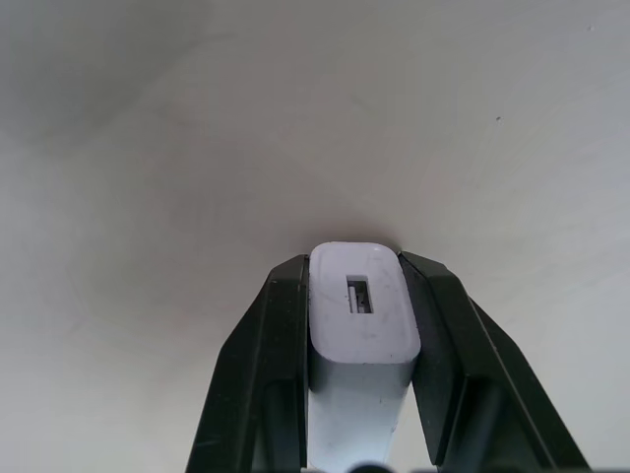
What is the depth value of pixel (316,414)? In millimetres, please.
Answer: Its depth is about 84 mm.
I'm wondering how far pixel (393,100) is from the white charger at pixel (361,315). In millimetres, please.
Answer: Estimated: 45 mm.
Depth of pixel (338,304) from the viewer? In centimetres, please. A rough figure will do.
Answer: It's roughly 8 cm from the lens.
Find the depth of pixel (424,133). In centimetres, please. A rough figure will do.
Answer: I'd estimate 8 cm.
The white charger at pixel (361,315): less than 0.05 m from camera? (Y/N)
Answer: N
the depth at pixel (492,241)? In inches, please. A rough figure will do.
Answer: Close to 4 in.
